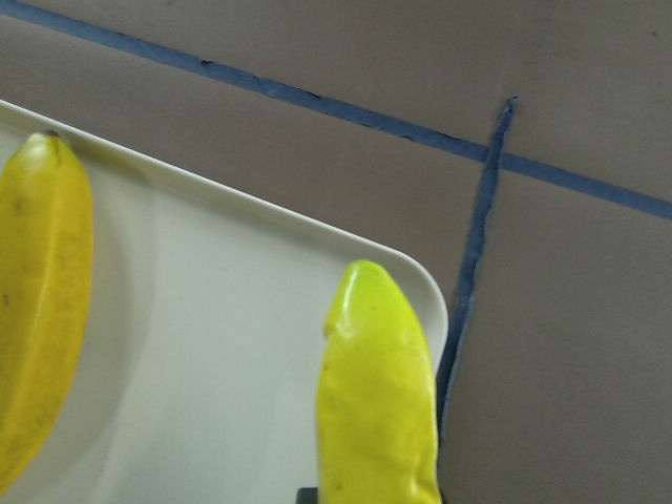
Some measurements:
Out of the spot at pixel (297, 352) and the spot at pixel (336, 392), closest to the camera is the spot at pixel (336, 392).
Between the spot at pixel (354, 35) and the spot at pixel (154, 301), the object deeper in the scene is the spot at pixel (354, 35).
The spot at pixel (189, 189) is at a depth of 243mm.
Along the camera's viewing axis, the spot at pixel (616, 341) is 239mm out.
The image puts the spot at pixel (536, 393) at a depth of 232mm.
